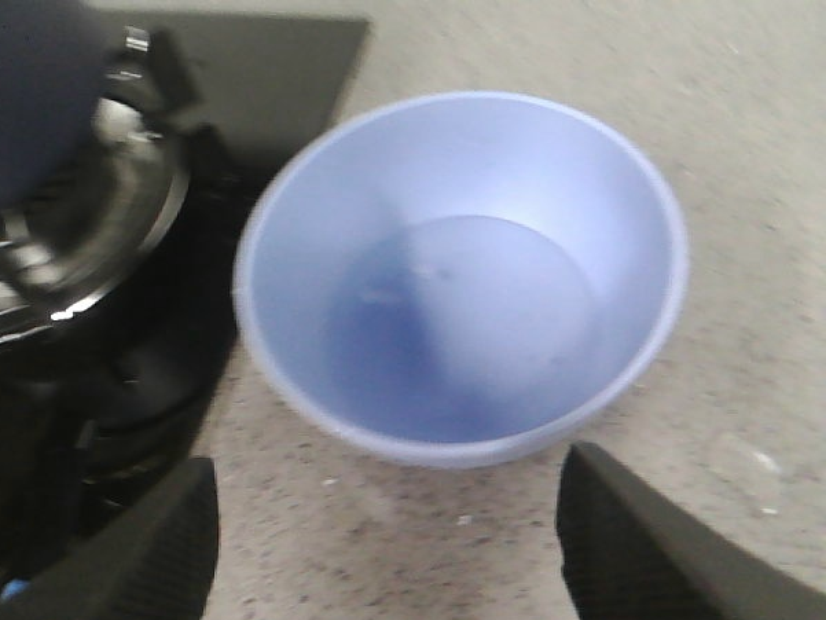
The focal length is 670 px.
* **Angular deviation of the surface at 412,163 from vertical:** 16°
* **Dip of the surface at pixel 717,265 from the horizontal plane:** 0°
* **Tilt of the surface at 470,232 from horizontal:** 40°
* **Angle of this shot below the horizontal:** 58°
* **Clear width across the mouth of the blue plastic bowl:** 13.9 cm
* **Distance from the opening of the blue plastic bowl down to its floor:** 6.5 cm
